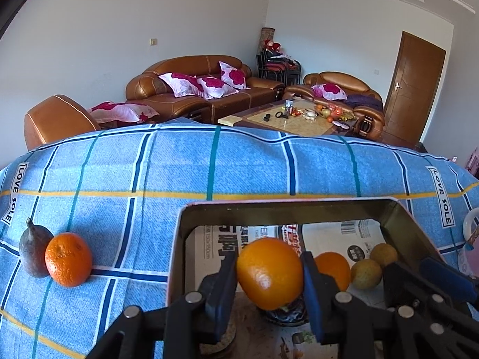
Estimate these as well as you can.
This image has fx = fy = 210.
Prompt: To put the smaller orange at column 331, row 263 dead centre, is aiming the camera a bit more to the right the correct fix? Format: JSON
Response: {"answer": "yes"}

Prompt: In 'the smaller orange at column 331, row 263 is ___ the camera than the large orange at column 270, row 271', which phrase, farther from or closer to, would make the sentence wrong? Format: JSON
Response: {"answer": "closer to"}

